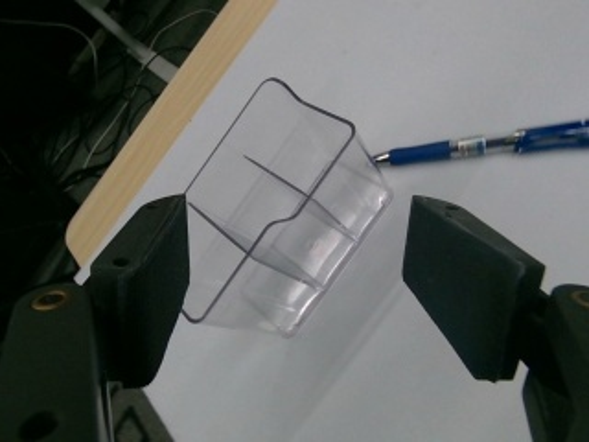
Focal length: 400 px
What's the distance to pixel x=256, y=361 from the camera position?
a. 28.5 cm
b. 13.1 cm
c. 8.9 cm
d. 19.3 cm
a
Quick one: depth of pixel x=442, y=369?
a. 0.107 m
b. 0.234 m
b
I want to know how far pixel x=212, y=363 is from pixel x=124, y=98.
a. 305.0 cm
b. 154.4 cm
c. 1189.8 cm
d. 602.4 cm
b
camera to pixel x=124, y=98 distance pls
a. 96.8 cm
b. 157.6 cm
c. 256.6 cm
b
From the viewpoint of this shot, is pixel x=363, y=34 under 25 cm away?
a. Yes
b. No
b
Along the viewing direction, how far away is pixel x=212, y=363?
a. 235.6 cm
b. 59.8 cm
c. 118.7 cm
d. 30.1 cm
d
